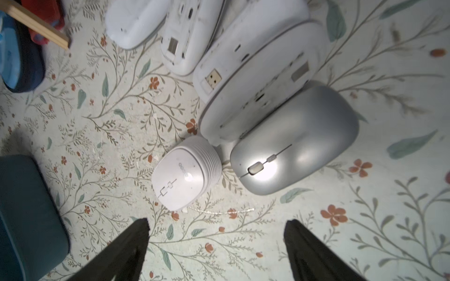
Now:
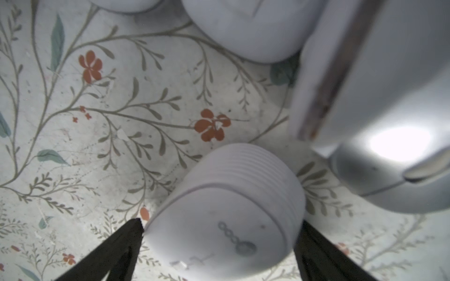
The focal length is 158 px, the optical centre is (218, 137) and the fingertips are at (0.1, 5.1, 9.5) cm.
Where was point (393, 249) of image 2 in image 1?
[256, 221]
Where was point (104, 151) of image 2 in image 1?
[144, 120]
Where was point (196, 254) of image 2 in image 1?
[170, 179]
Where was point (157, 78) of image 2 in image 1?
[178, 98]
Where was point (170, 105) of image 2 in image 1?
[179, 111]
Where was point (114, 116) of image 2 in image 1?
[155, 106]
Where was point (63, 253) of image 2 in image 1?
[101, 165]
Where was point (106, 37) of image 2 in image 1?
[164, 74]
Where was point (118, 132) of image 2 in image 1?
[154, 114]
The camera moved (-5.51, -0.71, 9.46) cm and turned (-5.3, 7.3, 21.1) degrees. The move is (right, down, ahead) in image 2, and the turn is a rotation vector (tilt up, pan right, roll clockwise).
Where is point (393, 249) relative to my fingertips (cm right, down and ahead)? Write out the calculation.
In image 1: (256, 221)
Lens distortion: small
With the camera's turn undone = (256, 221) rotated by (5.3, -7.3, -21.1) degrees = (258, 187)
Disparity in x = 258 - 393 = -135 px
Pixels from centre = 258 - 218 = 40 px
Depth = (focal length * move right - pixels from centre * move ahead) / disparity = (158 * (-5.51) - 40 * 9.46) / (-135) = (-870.58 - 378.4) / (-135) = -1248.98 / (-135) = 9.3 cm
Right of the camera ≈ 10.3 cm
Down from the camera ≈ 6.1 cm
From the fingertips = (right, down, depth) - fingertips = (10.3, 6.1, 9.3) - (0.1, 5.1, 9.5) = (10.2, 1.0, -0.2) cm
Between the fingers? no
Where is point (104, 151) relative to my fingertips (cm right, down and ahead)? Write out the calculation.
In image 1: (144, 120)
Lens distortion: small, but non-square pixels can throw off triangulation
Depth by eye ≈ 10.5 cm
Right of the camera = (x - centre x) * depth / focal length = (104 - 218) * 10.5 / 158 = -7.6 cm
Down from the camera = (y - centre y) * depth / focal length = (151 - 137) * 10.5 / 158 = 0.9 cm
From the fingertips = (right, down, depth) - fingertips = (-7.6, 0.9, 10.5) - (0.1, 5.1, 9.5) = (-7.7, -4.2, 1.0) cm
Between the fingers? no
